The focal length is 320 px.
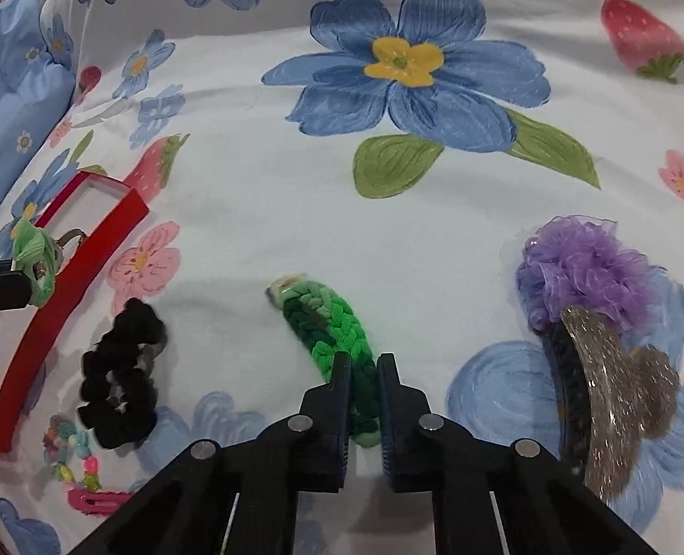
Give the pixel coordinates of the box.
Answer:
[25,354]

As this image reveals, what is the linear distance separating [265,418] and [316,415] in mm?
56

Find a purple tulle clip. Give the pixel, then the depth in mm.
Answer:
[586, 272], 117 mm

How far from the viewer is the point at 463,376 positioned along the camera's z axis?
127 millimetres

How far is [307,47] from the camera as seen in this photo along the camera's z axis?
0.290 meters

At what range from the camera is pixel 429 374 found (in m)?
0.130

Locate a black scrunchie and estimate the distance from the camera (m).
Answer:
[120,374], 0.135 m

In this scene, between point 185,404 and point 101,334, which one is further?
point 101,334

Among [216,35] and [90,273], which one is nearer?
[90,273]

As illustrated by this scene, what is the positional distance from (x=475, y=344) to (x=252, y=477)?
11.2cm

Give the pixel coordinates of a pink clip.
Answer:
[97,499]

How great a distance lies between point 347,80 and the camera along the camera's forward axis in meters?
0.257

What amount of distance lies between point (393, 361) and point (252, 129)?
228mm

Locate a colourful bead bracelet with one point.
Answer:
[69,457]

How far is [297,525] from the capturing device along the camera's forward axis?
103 millimetres

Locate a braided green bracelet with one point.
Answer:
(326, 326)

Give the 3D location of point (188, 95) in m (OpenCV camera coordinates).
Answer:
(-0.191, -0.221, 0.307)

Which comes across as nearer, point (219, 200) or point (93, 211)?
point (219, 200)

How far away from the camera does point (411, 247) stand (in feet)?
0.540

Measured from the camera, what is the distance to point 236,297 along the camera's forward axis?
6.49 inches

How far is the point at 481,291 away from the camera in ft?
0.486

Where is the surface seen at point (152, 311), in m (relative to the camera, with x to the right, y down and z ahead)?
(-0.107, 0.019, 0.155)

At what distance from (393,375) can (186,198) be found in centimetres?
20.6
